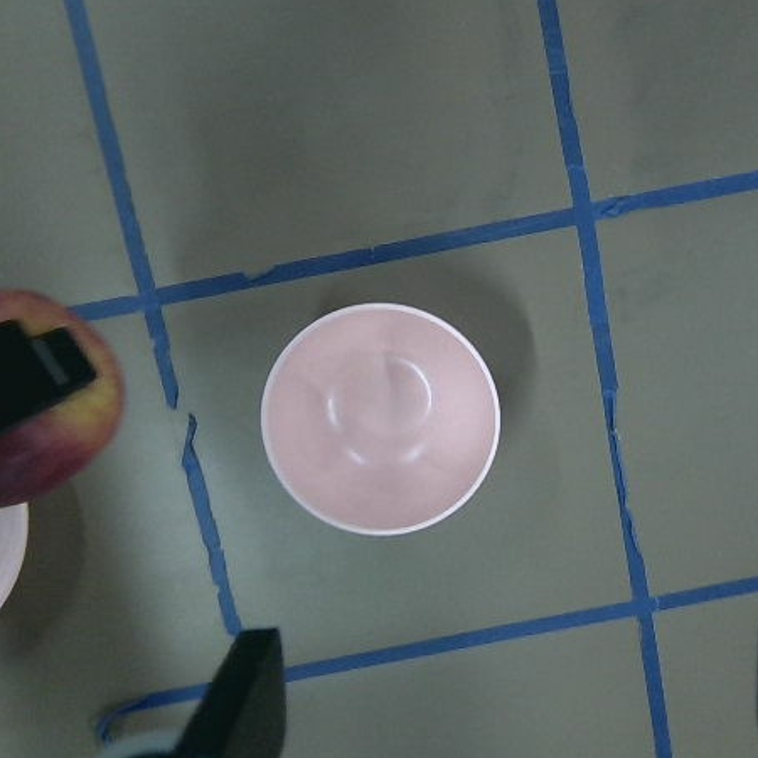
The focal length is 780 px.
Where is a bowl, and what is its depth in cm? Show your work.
Pixel: (381, 401)
Edge pixels: (261, 419), (499, 419)
Span in the image = 499 - 261 = 238 px
Actual span: about 13.4 cm
Depth = focal length * actual span / span in the image = 780 * 13.4 / 238 = 43.9 cm
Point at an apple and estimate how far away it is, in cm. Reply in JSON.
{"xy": [19, 467], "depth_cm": 29.6}
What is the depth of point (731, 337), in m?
0.482
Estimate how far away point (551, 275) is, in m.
0.474
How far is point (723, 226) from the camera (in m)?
0.470
